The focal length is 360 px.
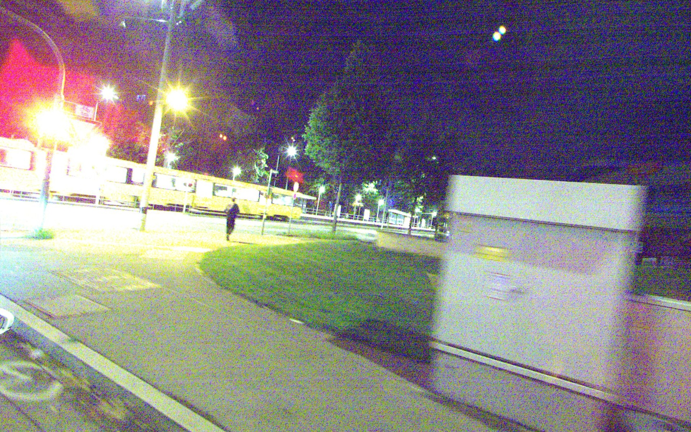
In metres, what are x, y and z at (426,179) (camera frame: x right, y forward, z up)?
(7.96, 35.59, 4.41)

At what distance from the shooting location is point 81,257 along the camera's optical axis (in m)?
7.10

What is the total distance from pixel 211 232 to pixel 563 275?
17.8 m

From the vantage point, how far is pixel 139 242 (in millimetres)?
10651

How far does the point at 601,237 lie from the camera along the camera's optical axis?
2684 mm

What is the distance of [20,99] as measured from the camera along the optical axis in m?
41.9

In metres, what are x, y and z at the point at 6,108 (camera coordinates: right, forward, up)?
(-39.23, 40.92, 12.99)

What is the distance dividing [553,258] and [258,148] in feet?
196

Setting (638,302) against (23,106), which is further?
(23,106)

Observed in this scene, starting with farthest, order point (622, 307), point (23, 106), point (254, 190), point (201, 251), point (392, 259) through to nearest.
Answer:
point (23, 106), point (254, 190), point (201, 251), point (392, 259), point (622, 307)

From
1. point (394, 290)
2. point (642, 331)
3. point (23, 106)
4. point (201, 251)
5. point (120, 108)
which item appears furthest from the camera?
point (120, 108)

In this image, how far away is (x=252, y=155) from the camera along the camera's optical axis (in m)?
56.6

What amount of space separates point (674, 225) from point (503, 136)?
49696mm

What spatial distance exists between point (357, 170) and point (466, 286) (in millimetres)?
21638

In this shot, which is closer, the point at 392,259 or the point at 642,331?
the point at 642,331

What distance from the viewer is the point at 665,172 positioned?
39.9m

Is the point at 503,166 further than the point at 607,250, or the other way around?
the point at 503,166

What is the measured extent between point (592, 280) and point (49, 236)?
39.3 ft

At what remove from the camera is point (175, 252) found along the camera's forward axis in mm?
9516

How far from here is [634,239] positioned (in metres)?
2.54

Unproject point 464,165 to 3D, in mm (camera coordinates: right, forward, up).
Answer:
(15112, 45792, 7495)

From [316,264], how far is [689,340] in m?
5.68

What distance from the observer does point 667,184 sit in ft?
130
